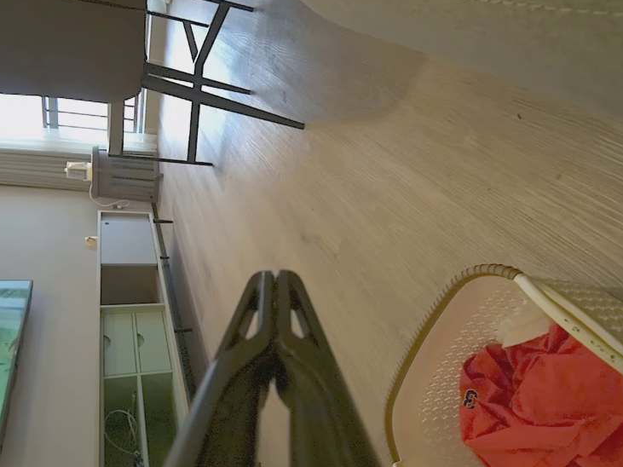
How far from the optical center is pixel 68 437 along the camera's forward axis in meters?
1.927

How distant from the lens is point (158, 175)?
12.690ft

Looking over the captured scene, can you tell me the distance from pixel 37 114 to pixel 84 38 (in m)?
3.529

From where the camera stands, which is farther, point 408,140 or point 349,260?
point 349,260

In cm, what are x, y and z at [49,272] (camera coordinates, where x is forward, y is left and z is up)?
(284.1, 186.3, -28.1)

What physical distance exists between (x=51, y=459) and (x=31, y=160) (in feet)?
9.156

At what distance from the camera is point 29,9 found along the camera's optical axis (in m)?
0.711

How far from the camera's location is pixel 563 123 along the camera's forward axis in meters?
0.510

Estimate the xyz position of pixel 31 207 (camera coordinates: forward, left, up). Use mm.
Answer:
(3480, 2459, 224)

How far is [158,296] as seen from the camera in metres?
2.632

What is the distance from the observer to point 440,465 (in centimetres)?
52.5

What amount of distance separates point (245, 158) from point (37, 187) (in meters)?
3.171

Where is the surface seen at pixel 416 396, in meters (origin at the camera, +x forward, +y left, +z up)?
(0.527, -0.124, -0.195)

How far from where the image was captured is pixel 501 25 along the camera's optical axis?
21.2 centimetres

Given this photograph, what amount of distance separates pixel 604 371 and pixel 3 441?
2.345 metres

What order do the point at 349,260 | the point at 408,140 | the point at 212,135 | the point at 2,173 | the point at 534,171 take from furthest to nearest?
the point at 2,173, the point at 212,135, the point at 349,260, the point at 408,140, the point at 534,171

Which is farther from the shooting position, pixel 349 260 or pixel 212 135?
pixel 212 135

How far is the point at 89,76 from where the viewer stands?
0.843 m

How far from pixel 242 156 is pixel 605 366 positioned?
1413 mm

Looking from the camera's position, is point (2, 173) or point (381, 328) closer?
point (381, 328)

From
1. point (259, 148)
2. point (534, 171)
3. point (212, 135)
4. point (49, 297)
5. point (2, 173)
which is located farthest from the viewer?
point (2, 173)

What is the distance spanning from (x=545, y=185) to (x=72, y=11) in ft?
2.821

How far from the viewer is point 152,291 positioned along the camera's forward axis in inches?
103.65
